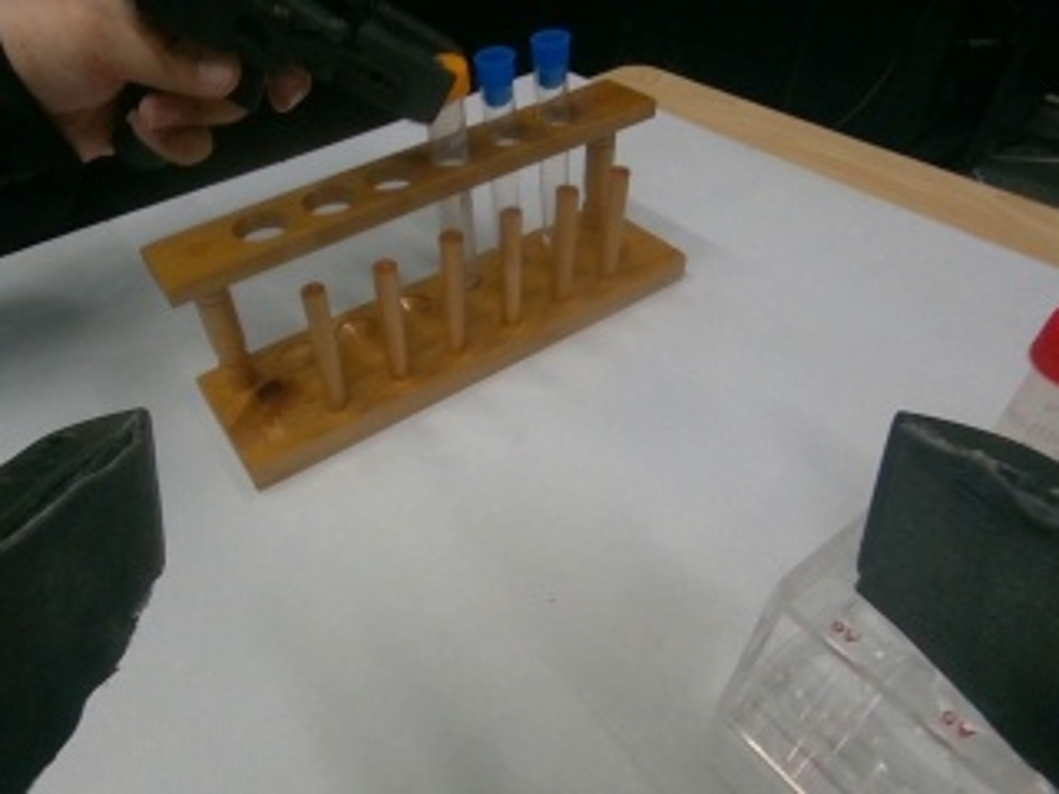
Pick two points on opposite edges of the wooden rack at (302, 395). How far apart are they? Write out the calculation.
Actual size ≈ 19.5 cm
Edges: (218, 361), (626, 186)
Size in the image = √((626 − 218)² + (361 − 186)²) = 444 px
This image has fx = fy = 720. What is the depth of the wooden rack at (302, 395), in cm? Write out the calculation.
Depth = focal length × actual size / size in the image = 720 × 19.5 / 444 = 31.6 cm
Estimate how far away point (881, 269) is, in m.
0.37
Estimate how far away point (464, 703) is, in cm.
22.5
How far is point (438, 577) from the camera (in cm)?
25.9
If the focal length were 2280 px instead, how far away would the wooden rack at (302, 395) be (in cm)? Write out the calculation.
Depth = focal length × actual size / size in the image = 2280 × 19.5 / 444 = 100.1 cm
